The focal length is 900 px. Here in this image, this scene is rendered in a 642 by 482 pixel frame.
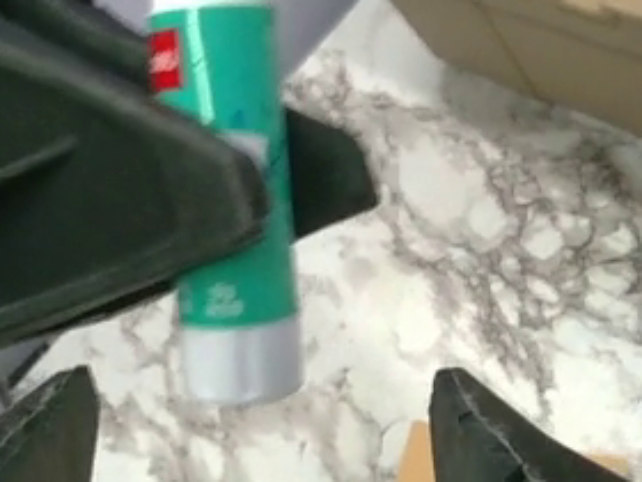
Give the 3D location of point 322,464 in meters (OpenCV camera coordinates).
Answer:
(0.000, 0.138, 0.550)

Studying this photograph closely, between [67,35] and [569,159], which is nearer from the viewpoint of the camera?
[67,35]

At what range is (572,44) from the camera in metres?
0.469

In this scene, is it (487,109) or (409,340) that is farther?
(487,109)

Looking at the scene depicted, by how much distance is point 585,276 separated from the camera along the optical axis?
1.695ft

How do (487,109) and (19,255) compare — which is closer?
(19,255)

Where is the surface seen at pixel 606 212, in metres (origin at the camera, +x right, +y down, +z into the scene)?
(0.166, -0.016, 0.529)

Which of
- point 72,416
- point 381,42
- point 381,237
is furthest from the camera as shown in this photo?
point 381,42

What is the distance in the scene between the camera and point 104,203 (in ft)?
0.455

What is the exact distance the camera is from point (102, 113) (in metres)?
0.136

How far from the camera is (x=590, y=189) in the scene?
1.782ft

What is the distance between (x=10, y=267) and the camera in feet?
0.500

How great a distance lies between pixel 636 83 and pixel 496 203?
13.5 cm

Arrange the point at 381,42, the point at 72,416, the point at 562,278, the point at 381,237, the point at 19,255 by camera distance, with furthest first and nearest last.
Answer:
the point at 381,42, the point at 381,237, the point at 562,278, the point at 19,255, the point at 72,416

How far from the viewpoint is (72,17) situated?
170 mm

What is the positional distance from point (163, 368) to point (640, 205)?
35.4 centimetres

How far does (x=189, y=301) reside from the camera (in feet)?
0.447

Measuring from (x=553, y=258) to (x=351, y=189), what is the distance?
0.415 m

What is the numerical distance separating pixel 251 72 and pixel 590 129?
0.469 metres

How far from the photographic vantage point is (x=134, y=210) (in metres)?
0.136

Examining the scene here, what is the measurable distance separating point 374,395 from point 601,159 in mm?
199

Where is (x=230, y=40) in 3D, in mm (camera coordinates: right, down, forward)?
(-13, -29, 131)

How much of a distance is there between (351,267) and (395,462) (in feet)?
0.478
